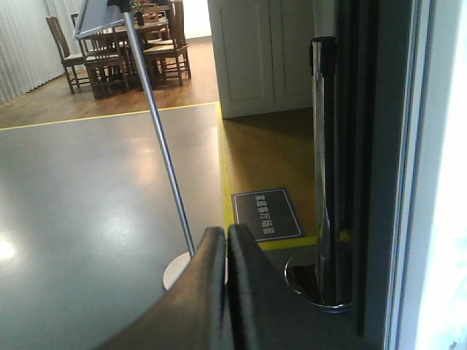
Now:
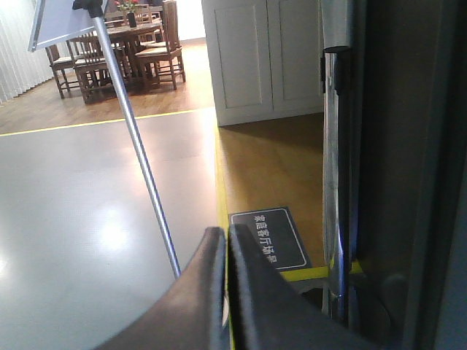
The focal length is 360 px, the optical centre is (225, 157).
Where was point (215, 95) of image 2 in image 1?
[220, 89]
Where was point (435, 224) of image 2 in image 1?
[366, 140]
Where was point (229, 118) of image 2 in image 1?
[233, 111]
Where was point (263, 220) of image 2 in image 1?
[263, 199]
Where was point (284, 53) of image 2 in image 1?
[285, 50]
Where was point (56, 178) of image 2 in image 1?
[71, 164]
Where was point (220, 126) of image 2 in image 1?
[224, 118]
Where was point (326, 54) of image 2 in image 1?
[313, 42]
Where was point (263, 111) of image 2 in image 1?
[265, 104]
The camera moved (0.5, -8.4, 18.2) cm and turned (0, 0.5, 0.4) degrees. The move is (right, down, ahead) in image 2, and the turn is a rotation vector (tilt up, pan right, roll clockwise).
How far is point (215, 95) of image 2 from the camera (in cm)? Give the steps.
Same point in image 1: (220, 89)
Lens distortion: small
Corrected for the turn = (220, 89) rotated by (0, -0.5, -0.4) degrees = (216, 89)
Parallax in y = 89 - 95 = -6 px, too small to triangulate
Depth ≈ 301.5 cm
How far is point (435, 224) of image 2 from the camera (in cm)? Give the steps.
Same point in image 1: (366, 140)
Lens distortion: small
Corrected for the turn = (366, 140) rotated by (0, -0.5, -0.4) degrees = (362, 139)
Parallax in y = 139 - 224 = -85 px
Pixels from centre = 139 - 157 = -18 px
Depth = (focal length * move down - pixels from centre * move ahead) / parallax = (360 * (-8.4) - (-18) * 18.2) / (-85) = (-3024 - (-327.6)) / (-85) = -2696.4 / (-85) = 31.7 cm
